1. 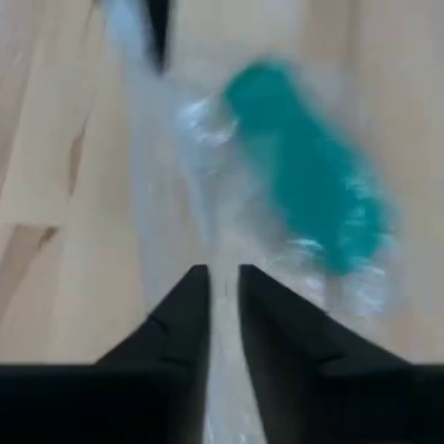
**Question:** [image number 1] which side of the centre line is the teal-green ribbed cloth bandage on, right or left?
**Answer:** right

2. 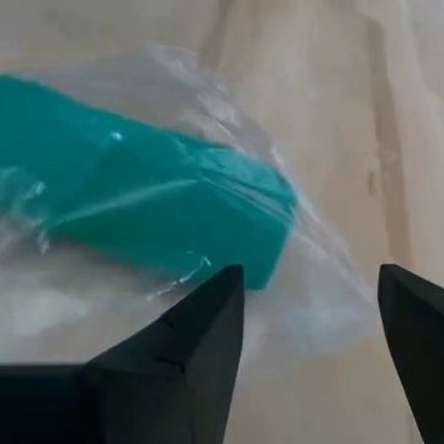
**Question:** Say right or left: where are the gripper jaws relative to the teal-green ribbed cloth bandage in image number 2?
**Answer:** right

